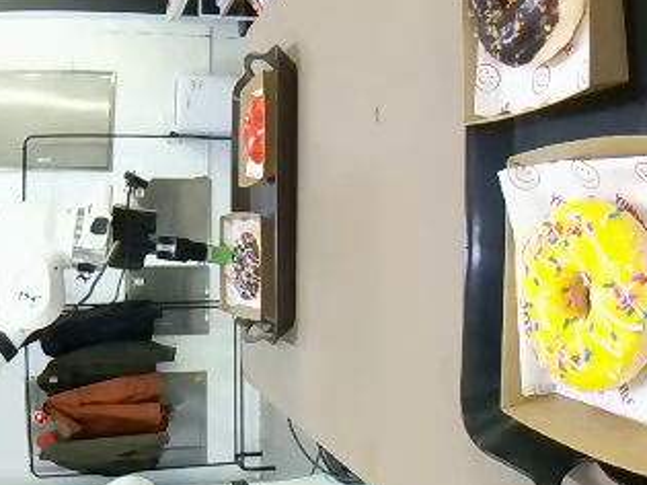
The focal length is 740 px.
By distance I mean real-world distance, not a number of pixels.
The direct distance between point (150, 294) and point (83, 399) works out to 80 centimetres.
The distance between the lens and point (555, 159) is 38 centimetres.
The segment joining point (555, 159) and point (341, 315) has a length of 43 centimetres.
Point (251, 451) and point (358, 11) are 423 centimetres apart.
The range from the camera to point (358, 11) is 73 centimetres.
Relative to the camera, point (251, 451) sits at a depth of 463 centimetres.
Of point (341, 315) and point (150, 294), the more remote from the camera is point (150, 294).
